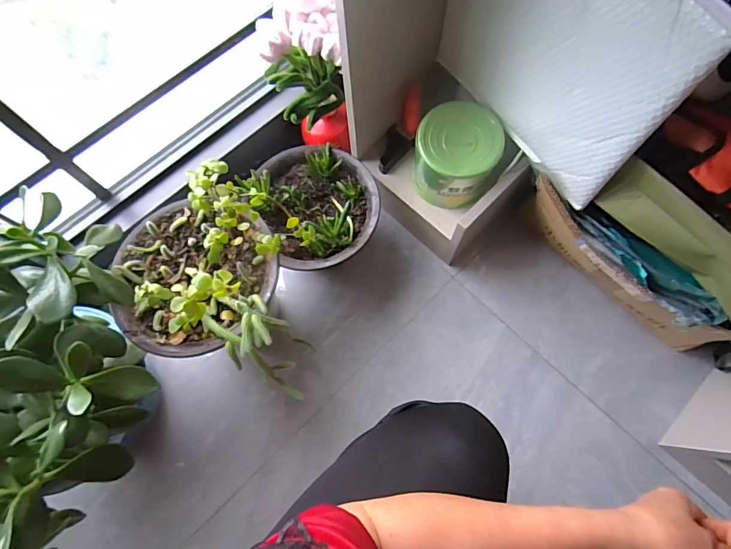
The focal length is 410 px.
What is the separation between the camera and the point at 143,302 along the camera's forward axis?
50.8cm

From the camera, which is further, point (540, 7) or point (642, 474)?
point (642, 474)

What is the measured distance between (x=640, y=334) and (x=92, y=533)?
0.967m

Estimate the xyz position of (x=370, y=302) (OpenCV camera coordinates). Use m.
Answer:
(0.010, 0.053, 0.766)

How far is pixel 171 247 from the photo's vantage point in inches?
22.63

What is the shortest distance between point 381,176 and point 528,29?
0.314 metres

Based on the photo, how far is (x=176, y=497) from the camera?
2.306ft

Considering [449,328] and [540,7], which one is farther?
[449,328]

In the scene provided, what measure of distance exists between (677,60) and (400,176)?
42.0 cm

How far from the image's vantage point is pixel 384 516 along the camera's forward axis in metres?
0.312

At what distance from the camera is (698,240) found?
1.583ft

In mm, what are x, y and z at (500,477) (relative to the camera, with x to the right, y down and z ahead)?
(133, 200, 404)

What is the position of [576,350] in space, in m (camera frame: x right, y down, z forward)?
(0.375, 0.135, 0.727)

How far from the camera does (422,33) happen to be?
0.618m

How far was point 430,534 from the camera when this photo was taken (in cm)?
31.0

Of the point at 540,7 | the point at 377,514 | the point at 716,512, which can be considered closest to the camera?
the point at 377,514

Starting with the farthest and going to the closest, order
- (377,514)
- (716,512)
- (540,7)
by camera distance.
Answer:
(716,512), (540,7), (377,514)

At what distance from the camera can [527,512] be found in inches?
13.17

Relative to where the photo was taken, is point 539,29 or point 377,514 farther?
point 539,29

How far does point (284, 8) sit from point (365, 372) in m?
0.565

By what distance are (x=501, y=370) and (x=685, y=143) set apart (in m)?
0.424

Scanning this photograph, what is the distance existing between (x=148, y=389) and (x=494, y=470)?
1.196 feet

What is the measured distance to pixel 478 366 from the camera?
2.371ft
